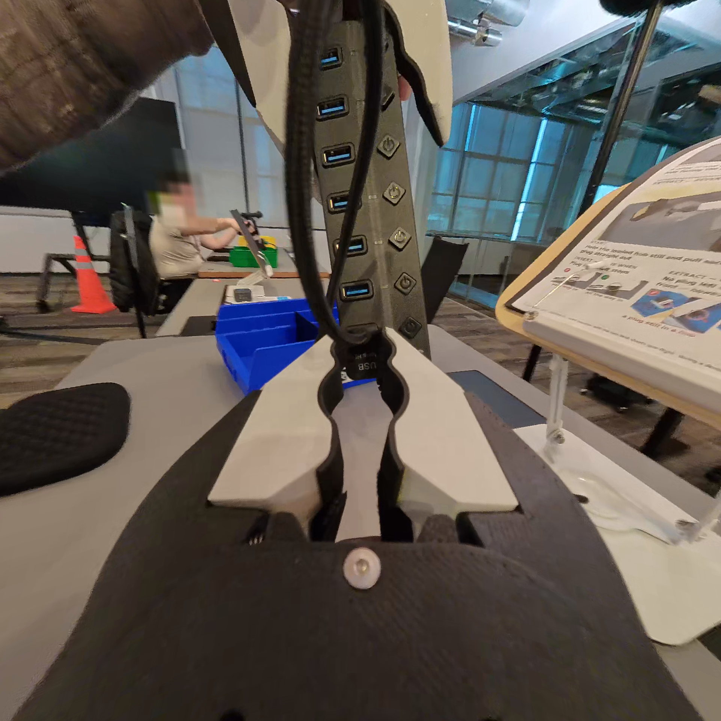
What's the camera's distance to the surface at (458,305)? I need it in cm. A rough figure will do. Roughly 417 centimeters from the viewpoint.
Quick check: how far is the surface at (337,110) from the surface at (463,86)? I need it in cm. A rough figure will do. They're about 491 centimeters apart.
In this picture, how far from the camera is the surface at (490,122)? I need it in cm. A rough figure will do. Maybe 488 centimeters.
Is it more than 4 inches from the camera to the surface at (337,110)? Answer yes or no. Yes
